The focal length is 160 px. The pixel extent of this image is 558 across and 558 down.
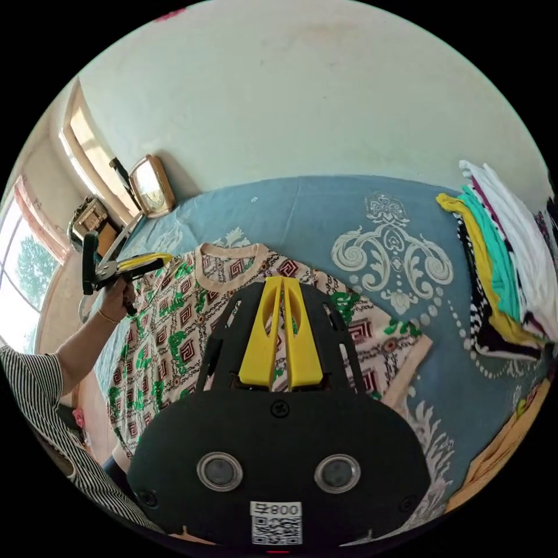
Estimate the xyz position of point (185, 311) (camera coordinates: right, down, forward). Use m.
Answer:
(-0.233, 0.068, 0.356)

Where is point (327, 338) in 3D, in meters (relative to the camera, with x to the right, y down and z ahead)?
(0.023, 0.026, 0.075)

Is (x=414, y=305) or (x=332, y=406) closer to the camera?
(x=332, y=406)

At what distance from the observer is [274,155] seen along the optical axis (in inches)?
20.51

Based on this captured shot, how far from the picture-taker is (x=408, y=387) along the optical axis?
16.0 centimetres

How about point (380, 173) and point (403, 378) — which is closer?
point (403, 378)

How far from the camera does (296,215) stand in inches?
16.27

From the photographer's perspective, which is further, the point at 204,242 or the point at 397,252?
the point at 204,242

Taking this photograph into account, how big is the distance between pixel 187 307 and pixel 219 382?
14.50 inches

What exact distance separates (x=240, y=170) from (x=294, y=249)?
54.9 cm

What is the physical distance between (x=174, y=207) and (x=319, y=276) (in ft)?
3.355

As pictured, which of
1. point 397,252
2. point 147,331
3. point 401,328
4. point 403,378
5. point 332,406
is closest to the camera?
point 332,406

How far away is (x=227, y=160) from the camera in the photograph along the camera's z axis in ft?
1.907

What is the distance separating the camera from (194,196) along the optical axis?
0.783 m

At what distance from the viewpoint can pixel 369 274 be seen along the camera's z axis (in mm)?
274

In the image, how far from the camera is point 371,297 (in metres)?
0.252

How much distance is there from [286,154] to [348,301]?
0.587 m

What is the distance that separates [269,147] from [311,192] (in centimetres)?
28.6

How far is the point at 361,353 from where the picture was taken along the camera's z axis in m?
0.211

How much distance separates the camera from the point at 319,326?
0.080m

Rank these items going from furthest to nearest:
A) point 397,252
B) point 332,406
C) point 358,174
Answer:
point 358,174 > point 397,252 > point 332,406

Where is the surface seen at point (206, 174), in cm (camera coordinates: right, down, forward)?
(-37.9, -56.2, 66.9)
